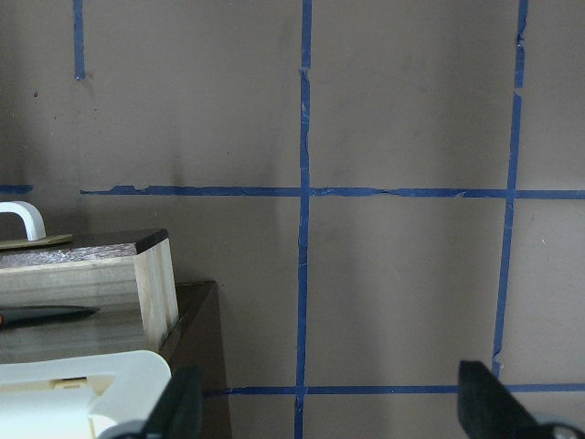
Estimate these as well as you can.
To center the handle on the gripper's axis, what sideways and vertical motion is required? Use a full sentence.
Lining up the fingers on the handle means moving them 242 millimeters to the left and 48 millimeters up.

From the fingertips, how far forward (along the gripper axis) is the handle? Use a full sentence.
The forward distance from the fingertips along the approach axis to the handle is 203 millimeters.

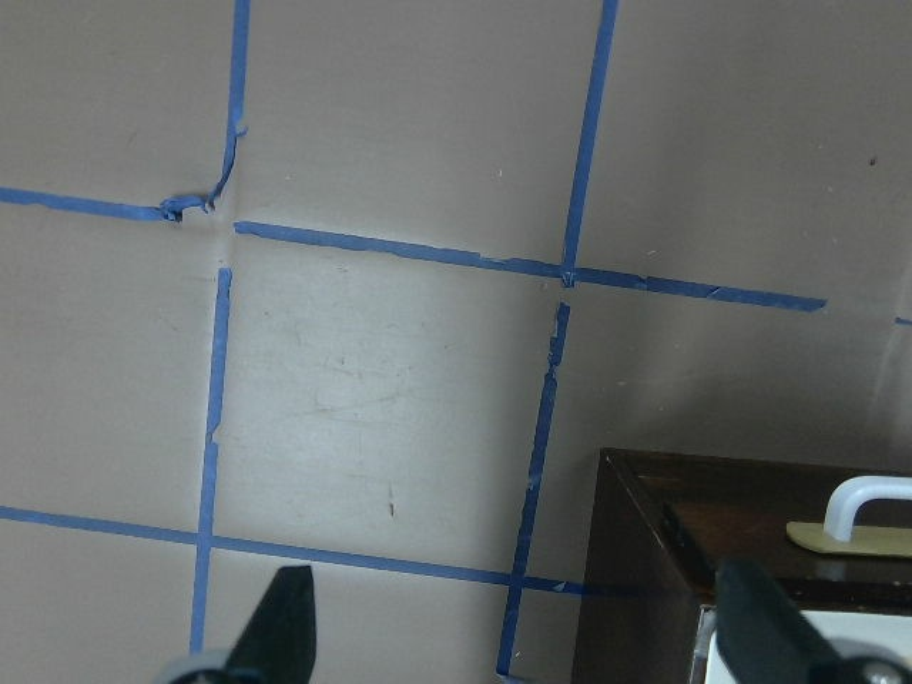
From the fingertips, how far forward (along the gripper axis) is the handle? Use a full sentence.
The forward distance from the fingertips along the approach axis to the handle is 172 millimeters.

